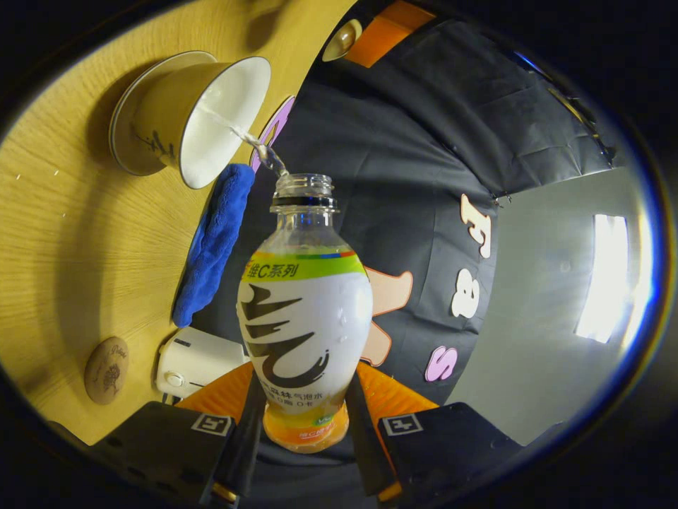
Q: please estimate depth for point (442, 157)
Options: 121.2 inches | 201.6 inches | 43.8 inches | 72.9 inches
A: 43.8 inches
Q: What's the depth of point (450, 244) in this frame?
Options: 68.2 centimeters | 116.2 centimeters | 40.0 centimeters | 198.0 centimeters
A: 116.2 centimeters
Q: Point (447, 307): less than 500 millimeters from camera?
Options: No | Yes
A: No
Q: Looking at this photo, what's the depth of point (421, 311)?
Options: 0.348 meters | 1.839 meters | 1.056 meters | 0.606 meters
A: 1.056 meters
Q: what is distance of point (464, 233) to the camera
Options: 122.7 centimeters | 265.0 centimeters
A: 122.7 centimeters
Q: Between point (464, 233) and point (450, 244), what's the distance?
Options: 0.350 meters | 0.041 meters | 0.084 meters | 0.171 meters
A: 0.171 meters
